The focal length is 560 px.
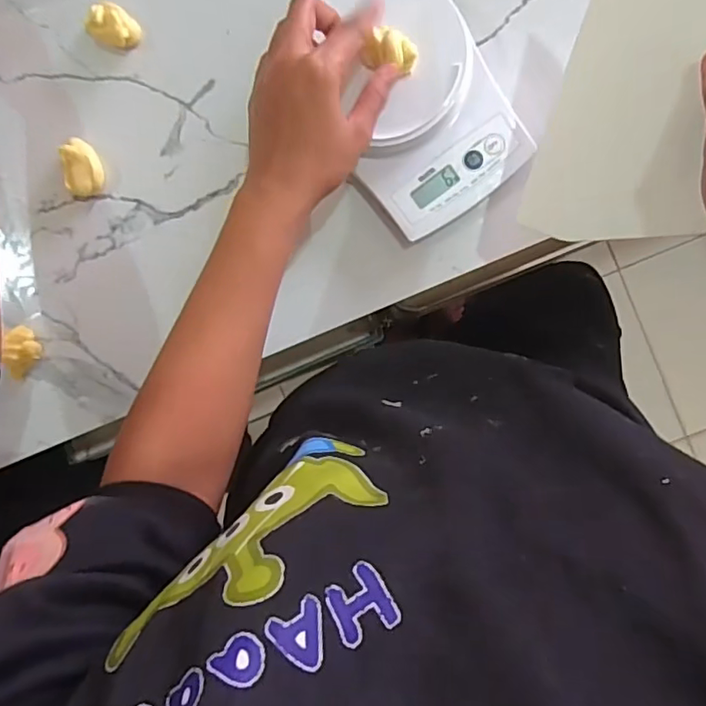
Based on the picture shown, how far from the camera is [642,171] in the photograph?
0.319 metres

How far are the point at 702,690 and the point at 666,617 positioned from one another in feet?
0.062

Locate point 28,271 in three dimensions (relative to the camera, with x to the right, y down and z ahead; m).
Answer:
(-0.289, -0.073, 0.497)

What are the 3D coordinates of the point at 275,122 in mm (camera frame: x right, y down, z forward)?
(-49, -145, 349)

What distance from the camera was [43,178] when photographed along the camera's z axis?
47.4cm

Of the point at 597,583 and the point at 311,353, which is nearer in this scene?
the point at 597,583

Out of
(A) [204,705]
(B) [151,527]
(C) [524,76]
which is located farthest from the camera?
(C) [524,76]

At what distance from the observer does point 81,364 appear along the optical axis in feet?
1.608

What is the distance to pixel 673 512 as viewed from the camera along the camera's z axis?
186 millimetres

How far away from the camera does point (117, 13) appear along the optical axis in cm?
43.8

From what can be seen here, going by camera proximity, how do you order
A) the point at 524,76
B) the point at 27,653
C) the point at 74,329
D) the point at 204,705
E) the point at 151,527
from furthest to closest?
1. the point at 74,329
2. the point at 524,76
3. the point at 151,527
4. the point at 27,653
5. the point at 204,705

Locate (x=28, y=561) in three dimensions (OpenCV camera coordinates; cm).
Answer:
(-15.4, 9.9, 26.8)

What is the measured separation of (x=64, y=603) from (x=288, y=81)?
0.299 meters

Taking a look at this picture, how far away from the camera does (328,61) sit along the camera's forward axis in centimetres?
33.6

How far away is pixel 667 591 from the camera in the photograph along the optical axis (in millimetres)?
165

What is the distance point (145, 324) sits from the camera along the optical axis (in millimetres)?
482

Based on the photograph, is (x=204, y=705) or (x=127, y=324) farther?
(x=127, y=324)

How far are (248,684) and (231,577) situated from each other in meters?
0.036

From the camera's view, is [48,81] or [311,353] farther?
[311,353]

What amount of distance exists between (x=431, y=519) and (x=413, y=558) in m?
0.018

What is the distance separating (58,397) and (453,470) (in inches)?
15.89

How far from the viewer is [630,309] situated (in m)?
1.241

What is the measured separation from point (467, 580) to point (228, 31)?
1.494 ft
